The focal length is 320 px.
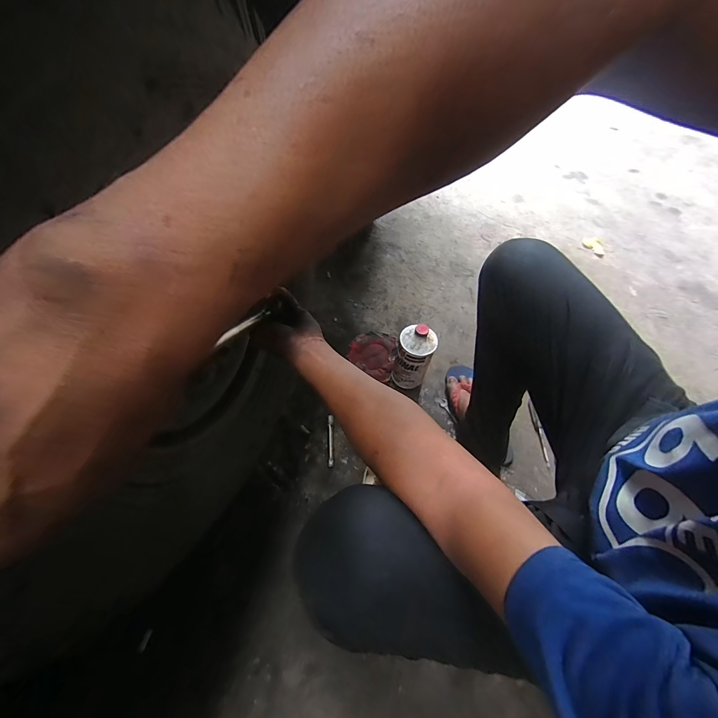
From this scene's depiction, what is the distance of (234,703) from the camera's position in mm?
530

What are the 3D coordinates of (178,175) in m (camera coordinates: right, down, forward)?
(-0.055, -0.056, 0.098)

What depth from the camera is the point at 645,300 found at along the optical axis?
1074mm

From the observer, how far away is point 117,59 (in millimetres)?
210

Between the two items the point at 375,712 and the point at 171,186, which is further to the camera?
the point at 375,712

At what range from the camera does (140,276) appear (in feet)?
0.322

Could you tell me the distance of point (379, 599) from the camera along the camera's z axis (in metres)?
0.244

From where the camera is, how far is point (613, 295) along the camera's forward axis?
3.542ft

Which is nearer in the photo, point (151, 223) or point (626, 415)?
point (151, 223)

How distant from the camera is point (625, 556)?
0.242 m

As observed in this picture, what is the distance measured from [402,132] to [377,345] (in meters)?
0.812

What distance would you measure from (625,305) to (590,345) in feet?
2.696

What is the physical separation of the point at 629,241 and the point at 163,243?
160.8cm

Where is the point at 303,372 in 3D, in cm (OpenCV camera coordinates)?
(-7.1, 1.7, 41.4)

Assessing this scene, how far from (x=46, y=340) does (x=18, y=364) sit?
11 millimetres

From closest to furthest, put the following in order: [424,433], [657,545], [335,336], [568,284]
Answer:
[657,545] → [424,433] → [568,284] → [335,336]

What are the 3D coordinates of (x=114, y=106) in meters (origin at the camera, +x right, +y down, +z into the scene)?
(-0.165, -0.171, 0.218)

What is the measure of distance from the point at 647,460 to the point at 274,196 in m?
0.355

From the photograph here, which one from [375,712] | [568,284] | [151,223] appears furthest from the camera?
[375,712]

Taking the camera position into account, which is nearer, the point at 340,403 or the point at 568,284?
the point at 340,403

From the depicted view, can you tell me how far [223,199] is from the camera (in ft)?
0.328

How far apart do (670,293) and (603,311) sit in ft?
3.155

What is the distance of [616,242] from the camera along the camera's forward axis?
1.213 meters
